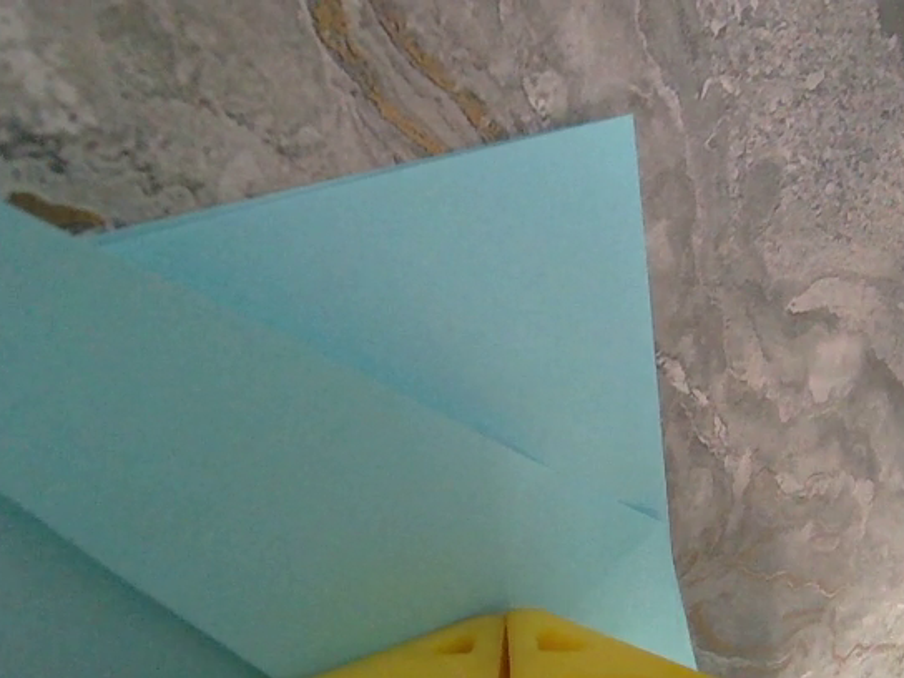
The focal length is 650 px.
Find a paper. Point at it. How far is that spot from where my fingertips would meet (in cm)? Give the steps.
Where the fingertips would meet: at (497, 645), depth ~ 9.3 cm
Paper: at (293, 506), depth ~ 6.9 cm
Ahead = object depth - fingertip depth = 6.9 - 9.3 = -2.4 cm
Right of the fingertips ~ -2.2 cm
Down from the fingertips ~ -2.4 cm
Straight-line distance = sqrt(ahead**2 + right**2 + down**2) = sqrt((-2.4)**2 + (-2.2)**2 + (-2.4)**2) = 4.0 cm
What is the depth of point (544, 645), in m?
0.08
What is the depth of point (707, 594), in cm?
12.7
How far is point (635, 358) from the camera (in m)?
0.10
